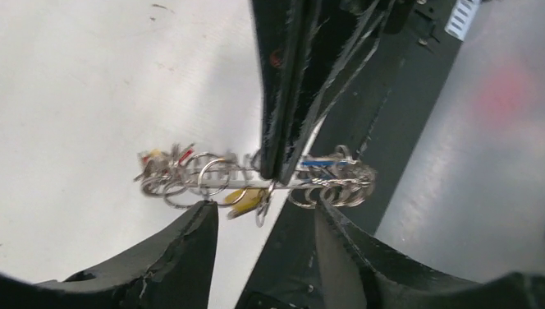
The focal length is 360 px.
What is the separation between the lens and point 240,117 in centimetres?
43.1

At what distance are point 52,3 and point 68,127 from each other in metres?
0.137

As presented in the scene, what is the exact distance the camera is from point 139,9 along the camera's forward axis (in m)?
0.409

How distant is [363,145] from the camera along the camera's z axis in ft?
1.504

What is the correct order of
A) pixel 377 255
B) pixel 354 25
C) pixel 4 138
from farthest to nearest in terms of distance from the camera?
pixel 4 138
pixel 354 25
pixel 377 255

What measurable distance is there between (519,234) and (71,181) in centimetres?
59.5

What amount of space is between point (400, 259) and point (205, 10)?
40.3 cm

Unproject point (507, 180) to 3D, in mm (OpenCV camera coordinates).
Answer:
(329, 36, 497)

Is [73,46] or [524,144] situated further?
[524,144]

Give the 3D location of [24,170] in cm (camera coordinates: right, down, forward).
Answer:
(-27.8, 1.8, 39.3)

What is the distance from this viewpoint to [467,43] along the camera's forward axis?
48.0 cm

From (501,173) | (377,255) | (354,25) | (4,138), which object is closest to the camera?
(377,255)

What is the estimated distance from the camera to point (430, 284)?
0.208ft

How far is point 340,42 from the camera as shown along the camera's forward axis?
11.3 cm

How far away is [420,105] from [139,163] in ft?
1.183

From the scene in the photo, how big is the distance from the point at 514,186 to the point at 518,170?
2.3 centimetres

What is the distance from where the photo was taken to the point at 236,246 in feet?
1.425

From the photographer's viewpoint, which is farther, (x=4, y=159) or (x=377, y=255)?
(x=4, y=159)

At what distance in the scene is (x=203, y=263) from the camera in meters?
0.116

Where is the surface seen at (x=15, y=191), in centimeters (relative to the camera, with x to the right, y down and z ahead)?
(-28.9, 4.1, 39.2)

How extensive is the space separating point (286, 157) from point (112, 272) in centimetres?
8.2

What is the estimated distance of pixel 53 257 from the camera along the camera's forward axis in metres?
0.400

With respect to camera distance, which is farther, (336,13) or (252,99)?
(252,99)
